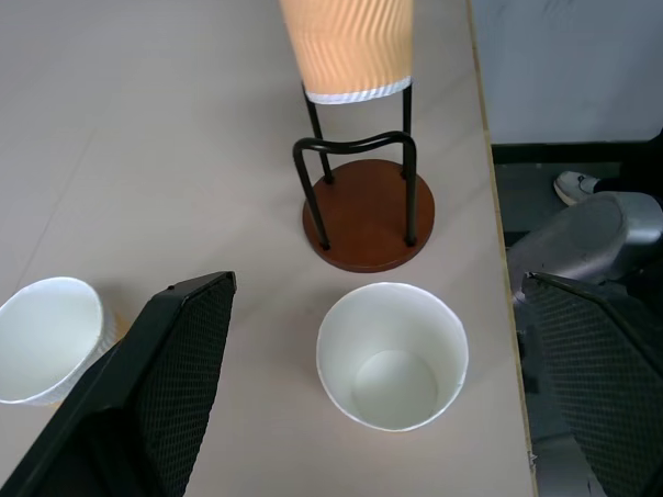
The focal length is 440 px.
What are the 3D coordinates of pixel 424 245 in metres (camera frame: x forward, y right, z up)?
(0.331, 0.071, 0.002)

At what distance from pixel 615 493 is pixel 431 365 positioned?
0.215m

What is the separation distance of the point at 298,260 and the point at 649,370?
28.8 cm

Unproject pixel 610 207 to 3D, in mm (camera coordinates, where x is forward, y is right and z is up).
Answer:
(433, 282, 41)

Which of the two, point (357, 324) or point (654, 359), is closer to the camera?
point (654, 359)

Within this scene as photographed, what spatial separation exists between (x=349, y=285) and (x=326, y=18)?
0.186 m

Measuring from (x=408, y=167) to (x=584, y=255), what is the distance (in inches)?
11.69

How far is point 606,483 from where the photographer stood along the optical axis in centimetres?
7.3

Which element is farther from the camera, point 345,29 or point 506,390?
point 506,390

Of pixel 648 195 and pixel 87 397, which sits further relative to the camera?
pixel 648 195

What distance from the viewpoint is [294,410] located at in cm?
28.5

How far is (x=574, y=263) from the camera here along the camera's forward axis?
1.495 feet

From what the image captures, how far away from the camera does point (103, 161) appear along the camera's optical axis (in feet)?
1.431

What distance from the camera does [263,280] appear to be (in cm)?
33.7

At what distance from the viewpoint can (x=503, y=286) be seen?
309 mm

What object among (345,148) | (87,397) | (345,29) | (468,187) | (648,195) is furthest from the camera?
(648,195)

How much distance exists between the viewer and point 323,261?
33.8 cm

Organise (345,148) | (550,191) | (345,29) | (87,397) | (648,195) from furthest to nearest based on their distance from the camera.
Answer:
(550,191) > (648,195) > (345,148) > (345,29) > (87,397)

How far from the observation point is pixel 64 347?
282mm

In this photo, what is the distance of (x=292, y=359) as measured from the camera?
0.303 m

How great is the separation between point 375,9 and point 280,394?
235mm

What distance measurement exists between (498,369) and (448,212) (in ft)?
0.415

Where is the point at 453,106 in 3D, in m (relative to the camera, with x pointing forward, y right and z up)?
(0.398, 0.113, 0.131)
